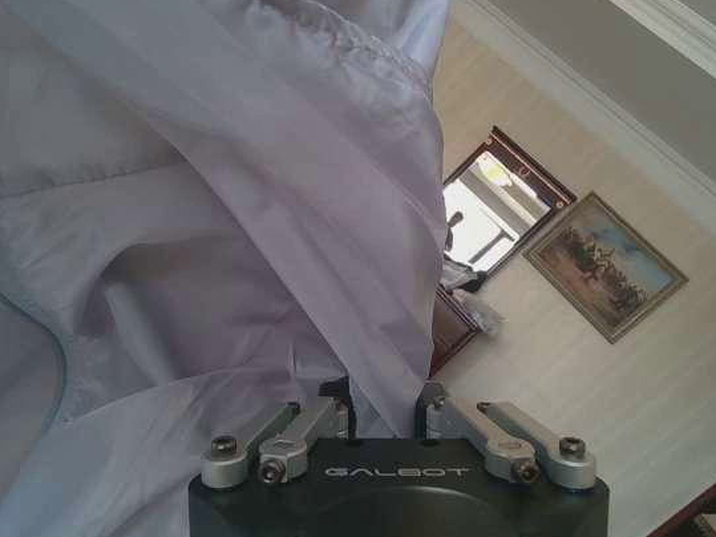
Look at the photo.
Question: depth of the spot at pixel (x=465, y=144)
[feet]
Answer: 12.3ft

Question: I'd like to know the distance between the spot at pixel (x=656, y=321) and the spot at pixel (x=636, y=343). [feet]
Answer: 0.6ft

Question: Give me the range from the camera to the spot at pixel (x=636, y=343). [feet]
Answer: 10.8ft

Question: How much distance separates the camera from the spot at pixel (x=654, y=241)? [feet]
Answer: 10.9ft

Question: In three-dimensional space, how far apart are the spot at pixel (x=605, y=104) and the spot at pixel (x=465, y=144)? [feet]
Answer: 3.1ft

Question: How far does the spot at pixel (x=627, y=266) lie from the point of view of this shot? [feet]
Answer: 11.0ft

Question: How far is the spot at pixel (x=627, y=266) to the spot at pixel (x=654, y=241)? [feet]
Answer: 0.8ft

